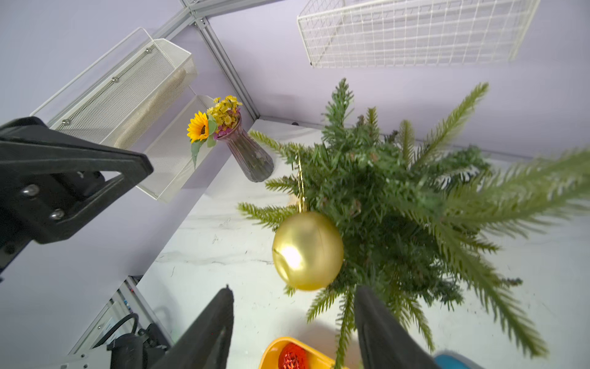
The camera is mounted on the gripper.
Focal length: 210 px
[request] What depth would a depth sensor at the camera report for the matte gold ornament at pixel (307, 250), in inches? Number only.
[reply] 5.9
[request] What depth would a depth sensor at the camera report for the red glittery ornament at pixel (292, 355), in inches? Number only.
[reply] 15.8
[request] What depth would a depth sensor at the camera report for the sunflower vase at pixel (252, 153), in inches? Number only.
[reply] 25.2
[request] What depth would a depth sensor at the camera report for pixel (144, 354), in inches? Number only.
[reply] 17.9
